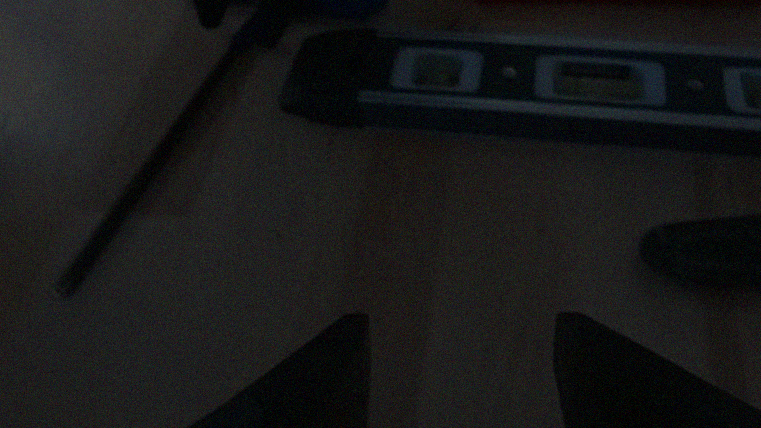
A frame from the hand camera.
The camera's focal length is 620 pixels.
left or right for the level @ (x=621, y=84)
The side of the gripper that the level @ (x=621, y=84) is on is the right.

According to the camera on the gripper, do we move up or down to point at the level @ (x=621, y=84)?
In this camera frame, the fingers aim at the level @ (x=621, y=84) once they move up.

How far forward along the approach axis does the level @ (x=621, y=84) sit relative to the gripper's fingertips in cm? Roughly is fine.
Looking down the gripper's axis, the fingertips are behind the level @ (x=621, y=84) by 12 centimetres.

